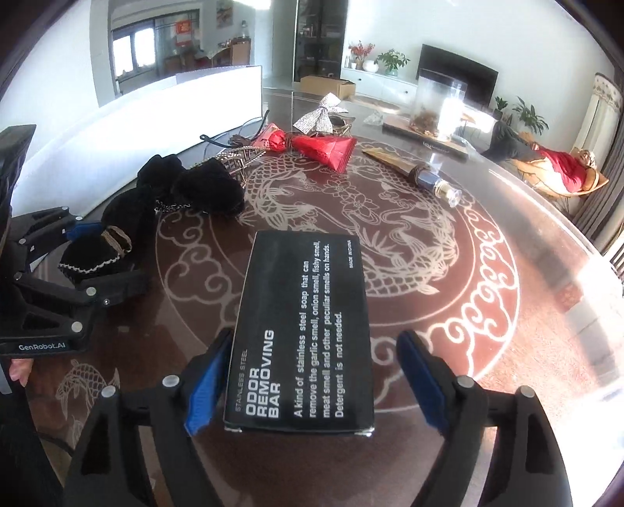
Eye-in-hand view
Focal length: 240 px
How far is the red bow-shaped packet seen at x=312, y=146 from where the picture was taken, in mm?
About 233 mm.
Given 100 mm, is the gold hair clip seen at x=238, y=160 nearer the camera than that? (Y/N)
N.
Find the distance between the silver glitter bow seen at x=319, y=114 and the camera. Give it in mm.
Maybe 248 mm.
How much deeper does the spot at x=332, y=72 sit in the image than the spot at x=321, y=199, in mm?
2145 mm.
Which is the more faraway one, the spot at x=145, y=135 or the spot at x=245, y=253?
The spot at x=145, y=135, by depth.
